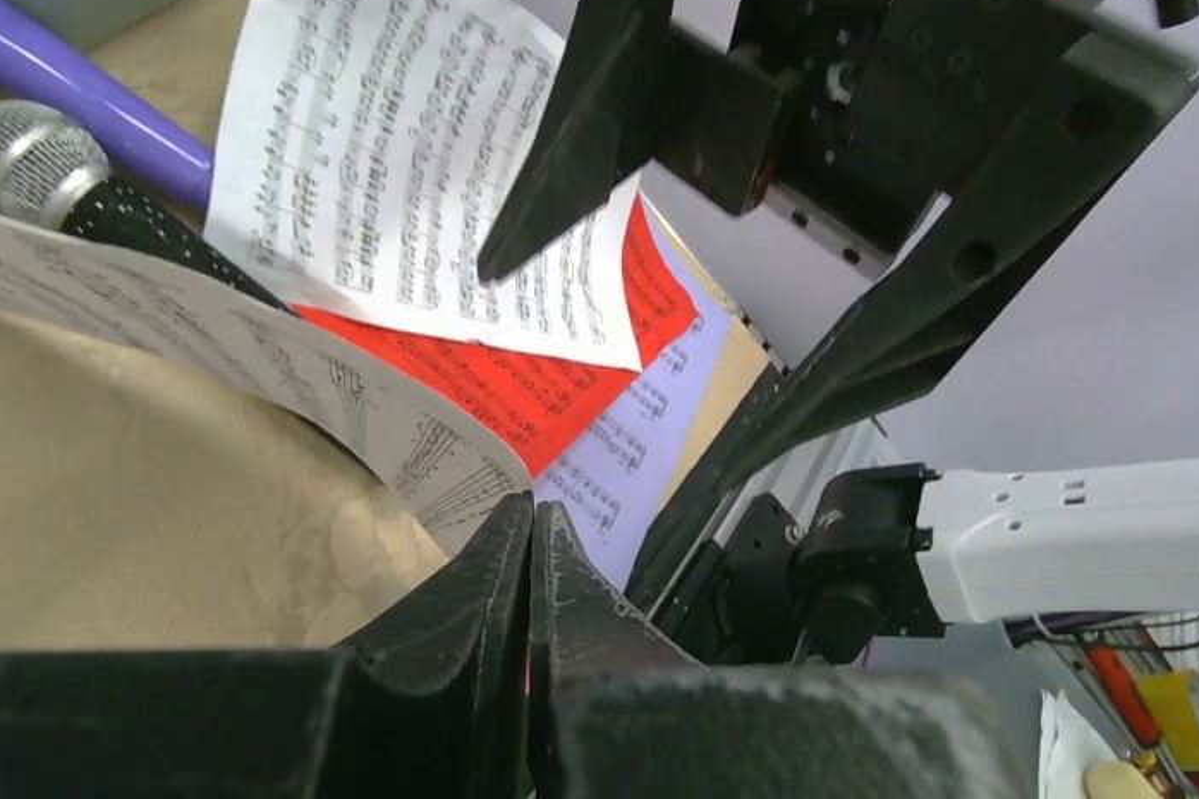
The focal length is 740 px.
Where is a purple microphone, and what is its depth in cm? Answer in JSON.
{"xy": [54, 60], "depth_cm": 32.3}
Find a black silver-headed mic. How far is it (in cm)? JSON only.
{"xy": [33, 158], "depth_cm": 29.8}
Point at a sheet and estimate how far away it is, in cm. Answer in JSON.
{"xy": [392, 64], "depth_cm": 40.6}
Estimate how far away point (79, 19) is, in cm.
34.5
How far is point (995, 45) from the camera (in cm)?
15.8
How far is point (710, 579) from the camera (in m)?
0.478
